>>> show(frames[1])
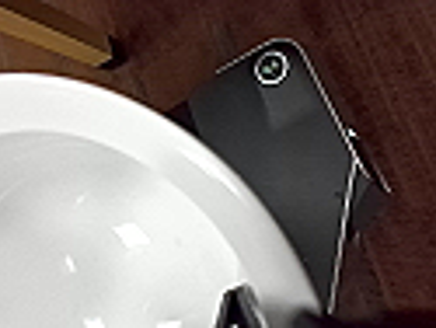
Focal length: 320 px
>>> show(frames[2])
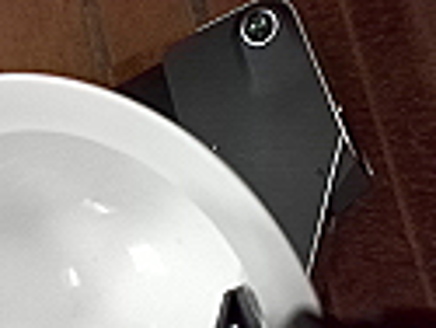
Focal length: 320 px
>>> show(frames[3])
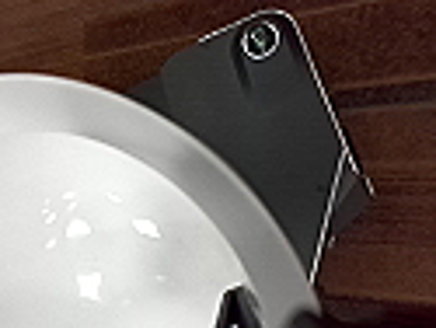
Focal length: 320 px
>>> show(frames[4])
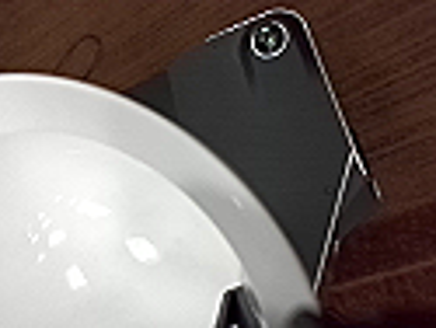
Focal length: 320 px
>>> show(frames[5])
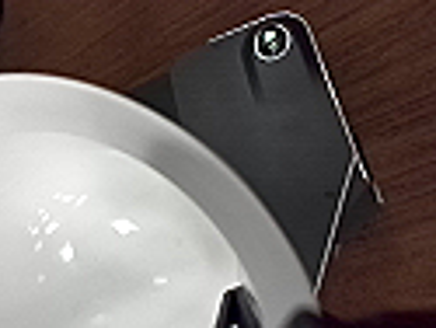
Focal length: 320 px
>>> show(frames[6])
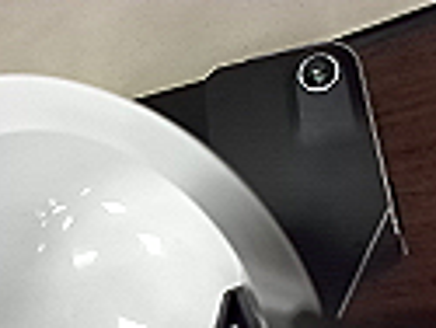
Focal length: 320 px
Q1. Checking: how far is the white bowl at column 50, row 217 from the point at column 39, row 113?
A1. 0.062 m.

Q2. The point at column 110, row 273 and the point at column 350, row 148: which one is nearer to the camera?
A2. The point at column 110, row 273.

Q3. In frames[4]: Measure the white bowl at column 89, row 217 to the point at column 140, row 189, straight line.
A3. 0.035 m.

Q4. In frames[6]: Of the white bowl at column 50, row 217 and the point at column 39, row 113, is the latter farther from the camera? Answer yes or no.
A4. No.

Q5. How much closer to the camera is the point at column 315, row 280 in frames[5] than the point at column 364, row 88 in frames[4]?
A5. 0.259 m.

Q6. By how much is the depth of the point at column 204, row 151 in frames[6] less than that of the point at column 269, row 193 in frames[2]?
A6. 0.298 m.

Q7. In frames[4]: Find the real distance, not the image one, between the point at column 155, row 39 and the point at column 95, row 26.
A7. 0.212 m.

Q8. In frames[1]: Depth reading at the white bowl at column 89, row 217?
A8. 0.191 m.

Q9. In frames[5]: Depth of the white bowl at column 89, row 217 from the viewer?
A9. 0.165 m.

